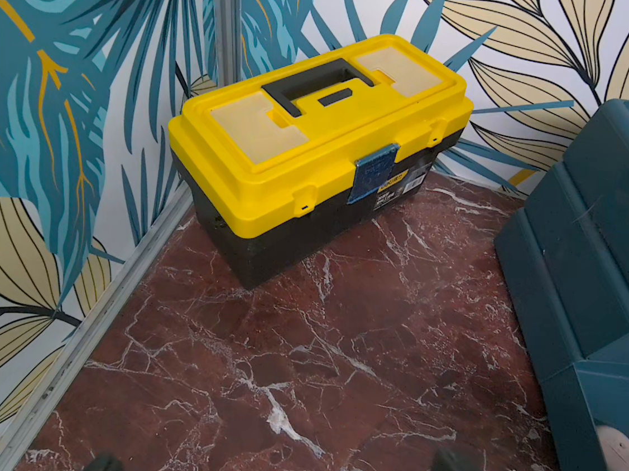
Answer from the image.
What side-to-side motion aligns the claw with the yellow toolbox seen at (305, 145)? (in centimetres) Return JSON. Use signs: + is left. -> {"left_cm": -3}
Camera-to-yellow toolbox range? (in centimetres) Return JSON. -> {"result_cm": 38}
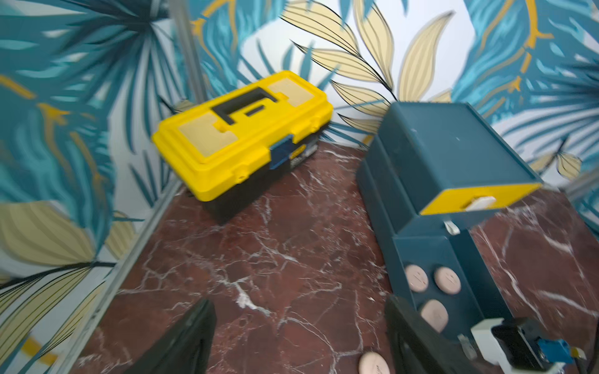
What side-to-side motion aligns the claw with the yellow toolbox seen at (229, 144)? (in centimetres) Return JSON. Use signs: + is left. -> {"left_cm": 12}
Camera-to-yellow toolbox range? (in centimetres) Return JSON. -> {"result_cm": 36}
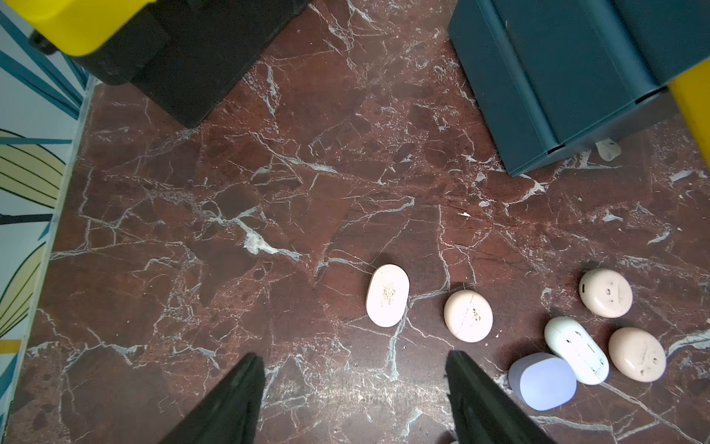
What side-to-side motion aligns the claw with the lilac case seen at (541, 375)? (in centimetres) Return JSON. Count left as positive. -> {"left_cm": -19}
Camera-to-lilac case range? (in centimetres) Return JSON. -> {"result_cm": 25}
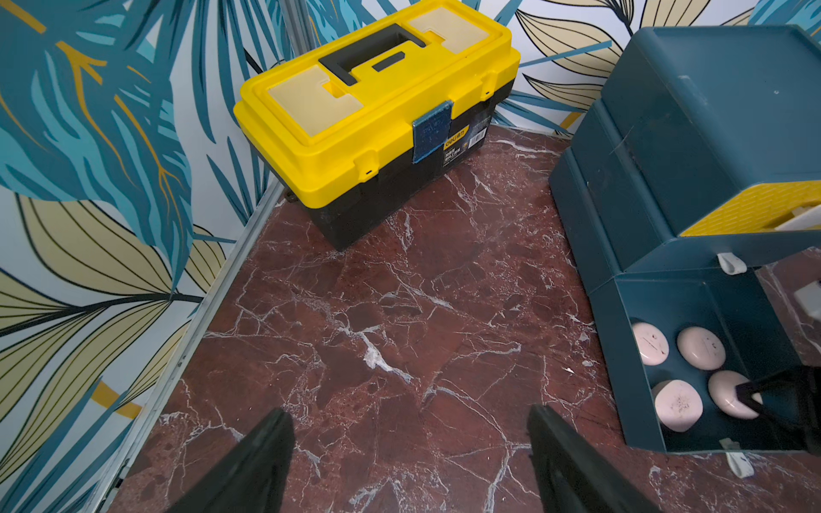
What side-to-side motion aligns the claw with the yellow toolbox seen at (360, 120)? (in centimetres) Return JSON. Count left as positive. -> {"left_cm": 5}
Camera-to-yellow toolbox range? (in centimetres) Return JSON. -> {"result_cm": 30}
